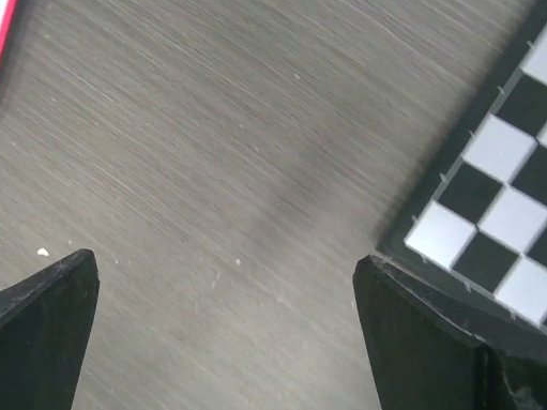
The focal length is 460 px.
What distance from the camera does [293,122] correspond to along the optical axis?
14.38 inches

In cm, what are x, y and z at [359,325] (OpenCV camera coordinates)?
(6.6, 9.4, 36.7)

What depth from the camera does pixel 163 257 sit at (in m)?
0.377

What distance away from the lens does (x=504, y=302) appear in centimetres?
33.9

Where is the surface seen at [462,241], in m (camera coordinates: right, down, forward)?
(0.133, 0.026, 0.339)

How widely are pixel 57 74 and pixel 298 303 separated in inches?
10.91

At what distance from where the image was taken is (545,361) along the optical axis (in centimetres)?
6.6

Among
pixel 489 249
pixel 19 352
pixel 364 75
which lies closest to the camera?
pixel 19 352

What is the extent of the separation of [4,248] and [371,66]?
343 millimetres

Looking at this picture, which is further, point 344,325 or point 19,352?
point 344,325

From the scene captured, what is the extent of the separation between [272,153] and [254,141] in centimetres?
1.7

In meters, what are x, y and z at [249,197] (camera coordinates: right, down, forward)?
(-0.019, -0.006, 0.370)

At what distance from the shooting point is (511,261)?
33.7cm

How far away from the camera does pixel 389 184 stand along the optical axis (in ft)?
1.187

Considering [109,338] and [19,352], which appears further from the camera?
[109,338]

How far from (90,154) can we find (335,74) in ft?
0.689

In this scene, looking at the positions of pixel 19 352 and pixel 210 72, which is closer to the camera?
pixel 19 352

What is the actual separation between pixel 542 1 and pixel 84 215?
378 millimetres

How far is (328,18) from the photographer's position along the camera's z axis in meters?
0.361

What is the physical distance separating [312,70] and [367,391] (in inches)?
10.02

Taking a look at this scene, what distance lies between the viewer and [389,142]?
0.361 meters

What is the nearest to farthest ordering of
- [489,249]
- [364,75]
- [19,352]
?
[19,352] < [489,249] < [364,75]

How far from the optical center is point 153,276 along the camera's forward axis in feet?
1.240
